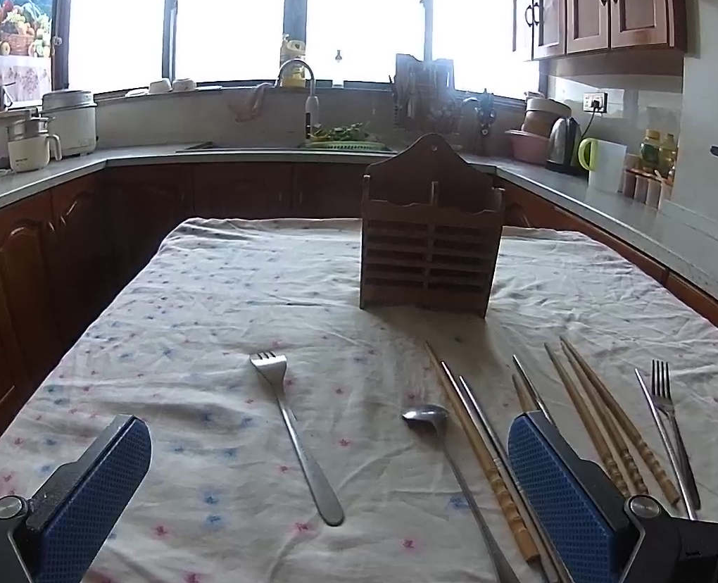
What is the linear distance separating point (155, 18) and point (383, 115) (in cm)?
132.5

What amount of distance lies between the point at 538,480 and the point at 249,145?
2.000 meters

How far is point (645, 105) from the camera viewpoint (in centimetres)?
127.4

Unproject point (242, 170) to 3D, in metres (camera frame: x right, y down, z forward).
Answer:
(-0.395, -0.415, 1.414)

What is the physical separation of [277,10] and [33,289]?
1728 millimetres

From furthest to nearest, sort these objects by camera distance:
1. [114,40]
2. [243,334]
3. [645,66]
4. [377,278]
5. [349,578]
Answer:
[114,40]
[645,66]
[377,278]
[243,334]
[349,578]

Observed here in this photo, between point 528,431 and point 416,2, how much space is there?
91.82 inches

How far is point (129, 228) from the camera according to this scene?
4.794 ft

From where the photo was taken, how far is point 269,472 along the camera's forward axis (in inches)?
9.61

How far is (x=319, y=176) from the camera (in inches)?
56.79

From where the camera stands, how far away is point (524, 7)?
1.600 m

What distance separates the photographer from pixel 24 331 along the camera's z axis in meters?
0.951

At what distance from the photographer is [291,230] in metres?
0.719

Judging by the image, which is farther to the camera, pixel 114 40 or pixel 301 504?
pixel 114 40

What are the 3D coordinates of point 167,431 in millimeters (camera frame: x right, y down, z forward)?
(-129, 96, 267)

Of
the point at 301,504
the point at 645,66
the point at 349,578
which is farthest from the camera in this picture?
the point at 645,66

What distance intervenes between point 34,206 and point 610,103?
2.139 metres

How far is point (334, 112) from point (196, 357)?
1.720m

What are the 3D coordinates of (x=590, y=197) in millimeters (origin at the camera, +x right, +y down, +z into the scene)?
(621, -248, 1027)

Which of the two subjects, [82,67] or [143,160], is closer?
[143,160]

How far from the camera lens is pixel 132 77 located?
1878 millimetres

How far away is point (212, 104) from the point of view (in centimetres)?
180.9

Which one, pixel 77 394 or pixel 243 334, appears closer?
pixel 77 394
